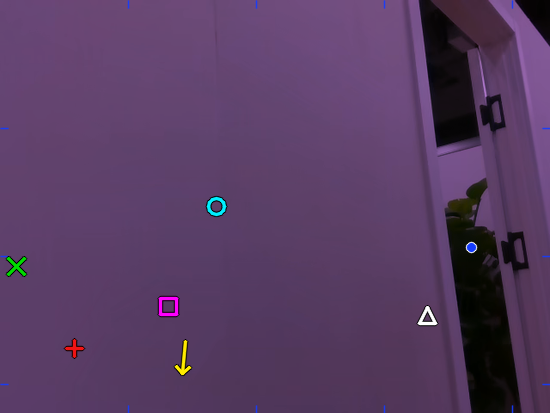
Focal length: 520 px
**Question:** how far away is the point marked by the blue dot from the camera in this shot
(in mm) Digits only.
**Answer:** 3045

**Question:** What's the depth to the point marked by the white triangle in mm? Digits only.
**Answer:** 992

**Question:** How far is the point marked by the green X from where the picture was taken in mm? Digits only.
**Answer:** 435

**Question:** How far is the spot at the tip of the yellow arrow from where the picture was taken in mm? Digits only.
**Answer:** 543

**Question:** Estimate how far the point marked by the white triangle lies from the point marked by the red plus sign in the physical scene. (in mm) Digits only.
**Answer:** 707

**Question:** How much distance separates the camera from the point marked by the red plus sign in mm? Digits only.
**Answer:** 460

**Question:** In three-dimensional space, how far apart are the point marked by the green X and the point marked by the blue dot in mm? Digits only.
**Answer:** 2934

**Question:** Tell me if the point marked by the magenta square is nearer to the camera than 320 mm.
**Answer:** no

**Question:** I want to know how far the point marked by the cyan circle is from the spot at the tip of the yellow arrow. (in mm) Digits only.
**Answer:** 191

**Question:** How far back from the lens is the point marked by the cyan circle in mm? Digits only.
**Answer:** 617

